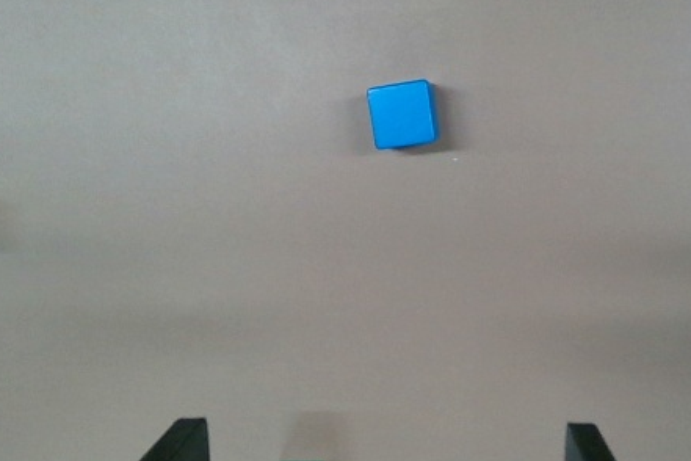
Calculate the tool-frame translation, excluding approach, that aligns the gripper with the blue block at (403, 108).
left: 1.0 cm; up: 10.9 cm
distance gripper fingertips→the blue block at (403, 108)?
approximately 36.2 cm
